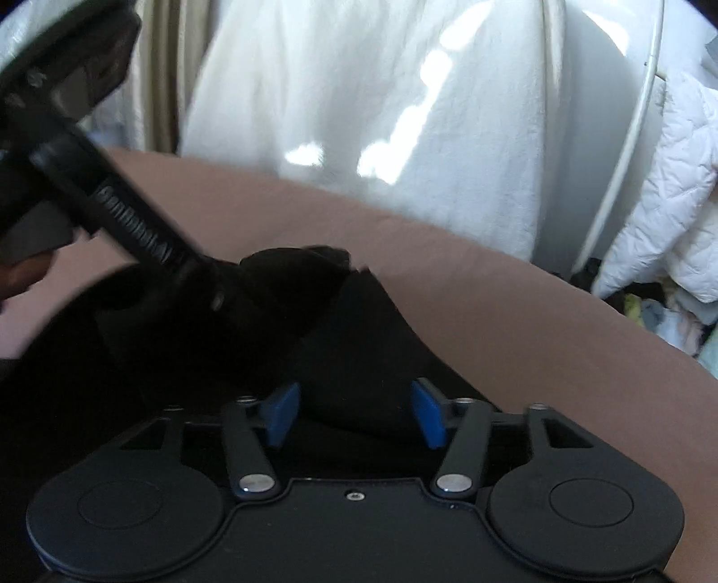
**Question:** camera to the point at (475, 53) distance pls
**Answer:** About 396mm

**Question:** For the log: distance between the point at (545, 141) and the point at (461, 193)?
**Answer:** About 187mm

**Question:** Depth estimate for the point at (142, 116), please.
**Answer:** About 824mm

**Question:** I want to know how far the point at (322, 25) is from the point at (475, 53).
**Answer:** About 288mm

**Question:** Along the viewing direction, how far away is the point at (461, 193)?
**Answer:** About 535mm

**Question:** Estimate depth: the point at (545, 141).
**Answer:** About 447mm

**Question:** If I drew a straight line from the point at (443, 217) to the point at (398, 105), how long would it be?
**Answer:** About 218mm

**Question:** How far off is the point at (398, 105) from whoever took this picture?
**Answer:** About 502mm

